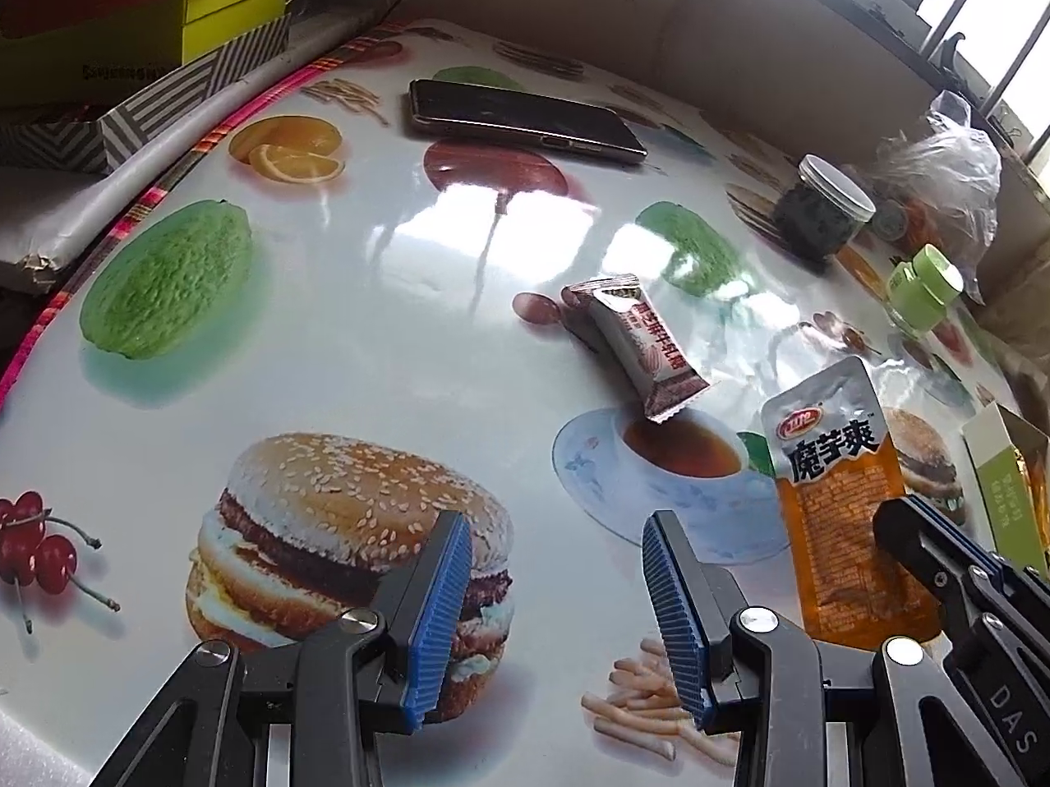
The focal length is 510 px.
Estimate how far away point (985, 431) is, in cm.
26.5
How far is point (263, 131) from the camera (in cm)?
22.3
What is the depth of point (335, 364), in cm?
16.2
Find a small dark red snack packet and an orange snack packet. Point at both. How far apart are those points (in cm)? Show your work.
Small dark red snack packet: at (649, 354), depth ≈ 19.1 cm
Orange snack packet: at (832, 447), depth ≈ 17.5 cm
Gap in the image plane ≈ 8.0 cm
Depth gap = 19.1 - 17.5 = 1.6 cm
Straight-line distance = sqrt(gap in the image plane^2 + depth gap^2) = sqrt(8.0^2 + 1.6^2) = 8.2 cm
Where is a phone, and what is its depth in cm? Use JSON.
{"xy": [490, 113], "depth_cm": 28.5}
